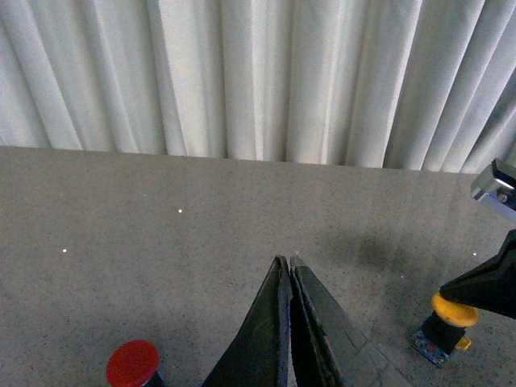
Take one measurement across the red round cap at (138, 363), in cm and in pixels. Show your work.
Real size: about 3.5 cm
Opposite edges: (108, 363), (158, 363)
Size in the image = 158 - 108 = 50 px
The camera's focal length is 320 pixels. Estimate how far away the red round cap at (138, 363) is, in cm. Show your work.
Depth = focal length * real size / size in the image = 320 * 3.5 / 50 = 22.4 cm
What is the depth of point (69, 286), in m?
0.399
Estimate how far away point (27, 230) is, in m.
0.494
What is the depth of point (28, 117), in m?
0.708
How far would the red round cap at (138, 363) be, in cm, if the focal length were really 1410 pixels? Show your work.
Depth = focal length * real size / size in the image = 1410 * 3.5 / 50 = 98.7 cm
